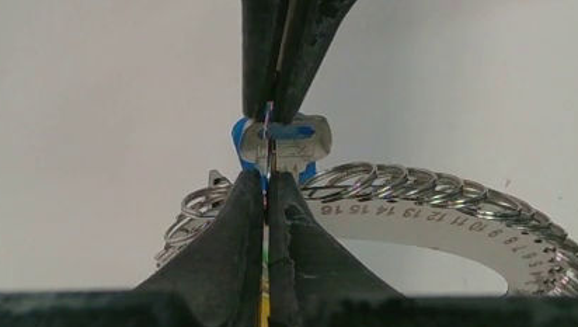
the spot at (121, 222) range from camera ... 46.0 cm
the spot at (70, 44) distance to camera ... 60.2 cm
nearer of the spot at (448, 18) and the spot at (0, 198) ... the spot at (448, 18)
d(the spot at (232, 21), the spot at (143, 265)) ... 20.5 cm
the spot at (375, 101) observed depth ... 38.5 cm
